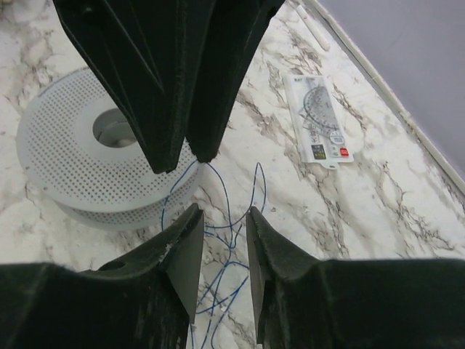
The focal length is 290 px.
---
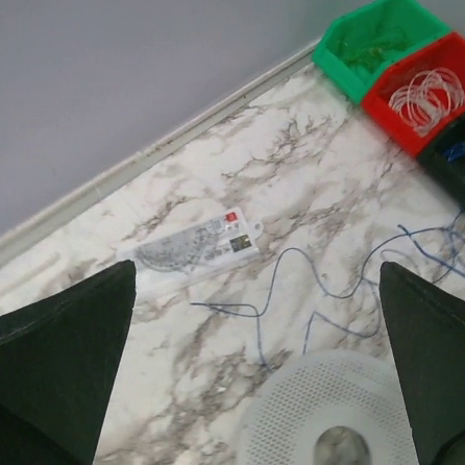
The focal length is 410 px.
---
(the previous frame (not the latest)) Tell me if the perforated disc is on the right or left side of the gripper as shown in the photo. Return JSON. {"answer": "left"}
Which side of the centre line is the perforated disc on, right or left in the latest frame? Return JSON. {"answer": "right"}
